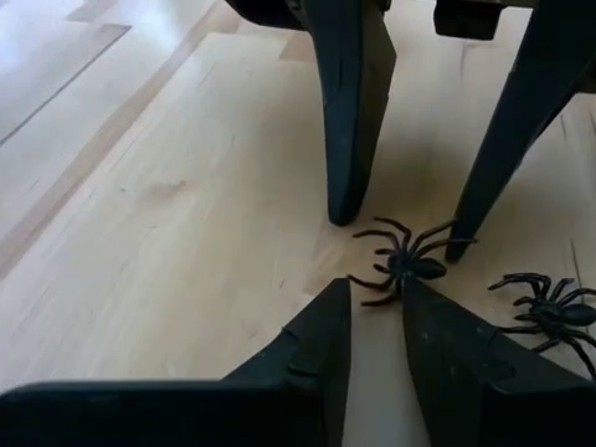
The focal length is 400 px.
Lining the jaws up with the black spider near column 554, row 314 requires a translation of 4.7 cm right and 0.3 cm down.
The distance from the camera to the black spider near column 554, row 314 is 10.7 cm.
